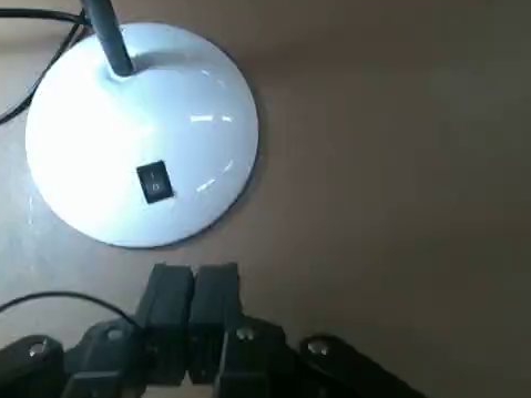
depth from camera for the switch located at column 155, row 183
In cm, please. Answer in JSON.
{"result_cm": 24.6}
Would a ruler show the switch located at column 155, row 183 as wider than 3 cm? Answer in JSON.
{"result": false}
